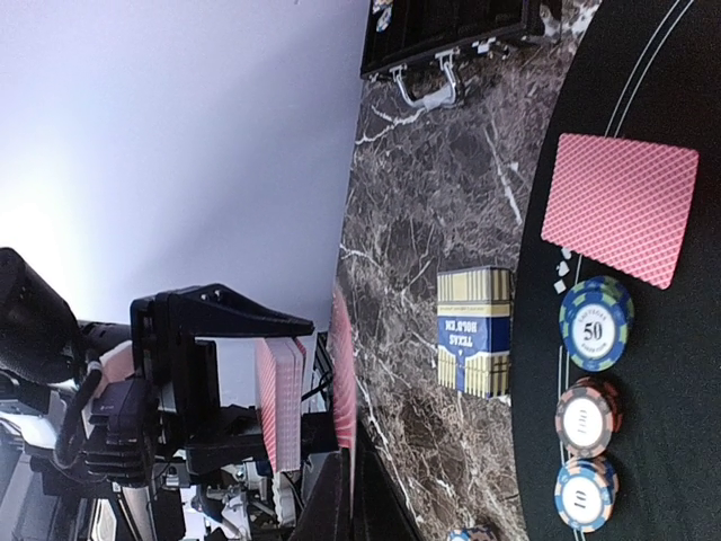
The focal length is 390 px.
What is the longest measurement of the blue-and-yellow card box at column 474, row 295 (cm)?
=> 8.9 cm.
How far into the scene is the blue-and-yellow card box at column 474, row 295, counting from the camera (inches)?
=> 10.2 in.
